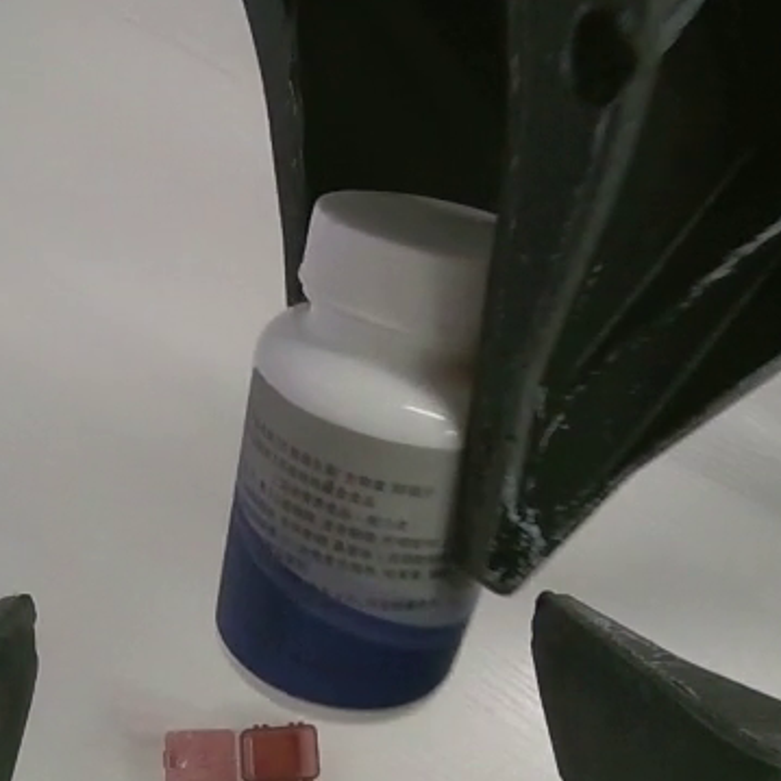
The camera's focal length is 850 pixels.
> to line up with the small white pill bottle, should the gripper go left or right?
right
> in this photo, which way does the dark red pill box near x=275, y=751 have to slide to end up at the round white cap near x=401, y=262: right or left?
right
> If the robot picked up the dark red pill box near x=275, y=751 and set it down at the small white pill bottle, would the object move farther from the camera or closer to the camera?
closer
> To reach the round white cap near x=401, y=262 in this image, which way should the dark red pill box near x=275, y=751 go vertically?
up
> Toward the dark red pill box near x=275, y=751 in the image: is the small white pill bottle moved up or down?
down
> With the dark red pill box near x=275, y=751 as the destination, does the round white cap near x=401, y=262 travel closer to the camera or farther from the camera?
farther
